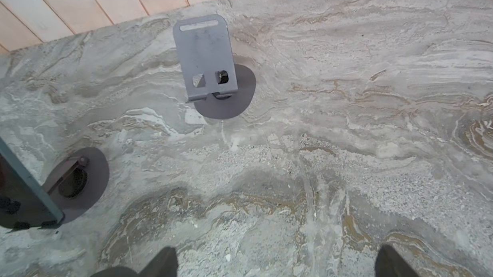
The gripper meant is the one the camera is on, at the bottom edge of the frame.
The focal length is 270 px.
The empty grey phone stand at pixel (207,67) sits 0.237 meters from the gripper's fingertips.
